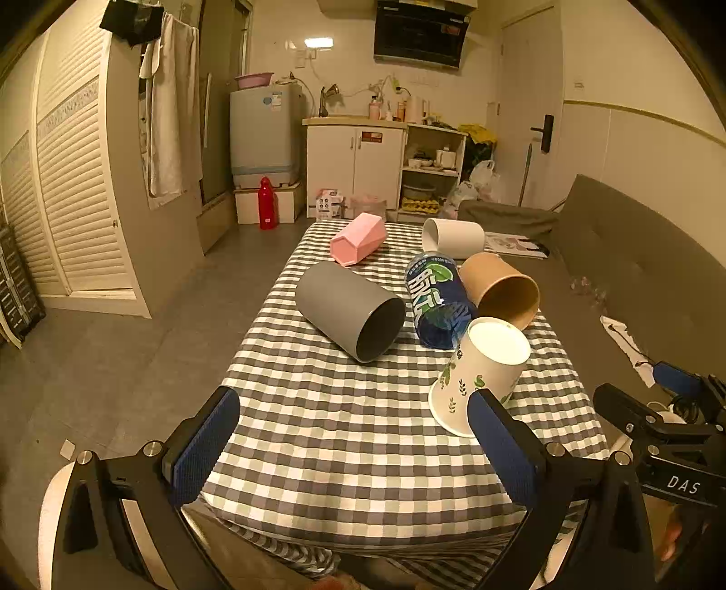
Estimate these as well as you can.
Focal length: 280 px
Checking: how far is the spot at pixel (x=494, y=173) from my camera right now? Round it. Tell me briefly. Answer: Somewhere near 6 ft.
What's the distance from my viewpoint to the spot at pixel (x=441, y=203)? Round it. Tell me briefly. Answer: Depth: 7 ft.
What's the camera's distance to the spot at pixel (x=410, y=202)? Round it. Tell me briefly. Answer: Approximately 7 ft.
